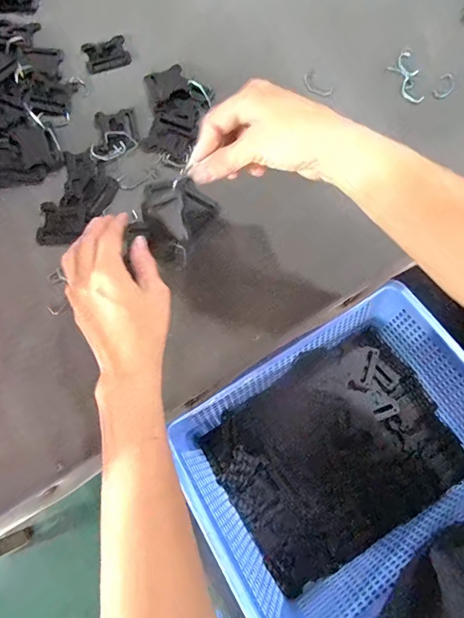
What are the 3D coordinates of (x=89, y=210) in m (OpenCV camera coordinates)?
(-0.144, -0.100, 0.408)

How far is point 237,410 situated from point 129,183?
0.269 meters

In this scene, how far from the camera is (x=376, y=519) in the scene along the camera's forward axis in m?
0.429

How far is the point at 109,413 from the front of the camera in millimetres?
283

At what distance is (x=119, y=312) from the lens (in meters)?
0.291

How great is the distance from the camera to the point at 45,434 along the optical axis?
349mm

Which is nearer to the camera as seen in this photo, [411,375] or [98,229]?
[98,229]

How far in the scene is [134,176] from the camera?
42.1cm

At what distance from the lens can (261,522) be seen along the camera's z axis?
430 mm

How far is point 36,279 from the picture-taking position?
389 millimetres

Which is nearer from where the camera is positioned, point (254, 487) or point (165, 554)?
point (165, 554)

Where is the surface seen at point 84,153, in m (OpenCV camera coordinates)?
(-0.156, -0.165, 0.428)

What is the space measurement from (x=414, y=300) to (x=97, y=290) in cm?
32.4

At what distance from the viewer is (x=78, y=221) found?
40.4cm

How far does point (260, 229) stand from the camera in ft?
1.305

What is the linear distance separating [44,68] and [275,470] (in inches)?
20.79

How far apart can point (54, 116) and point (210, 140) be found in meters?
0.238

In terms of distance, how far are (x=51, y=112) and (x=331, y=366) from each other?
0.424 metres

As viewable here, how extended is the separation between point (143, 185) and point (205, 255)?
104 mm

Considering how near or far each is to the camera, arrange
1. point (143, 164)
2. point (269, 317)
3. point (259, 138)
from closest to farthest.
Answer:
point (259, 138) → point (269, 317) → point (143, 164)

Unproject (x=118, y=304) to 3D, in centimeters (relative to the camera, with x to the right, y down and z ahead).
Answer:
(-8.1, -0.3, 29.1)

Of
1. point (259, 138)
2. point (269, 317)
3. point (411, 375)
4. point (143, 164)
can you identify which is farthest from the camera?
point (411, 375)
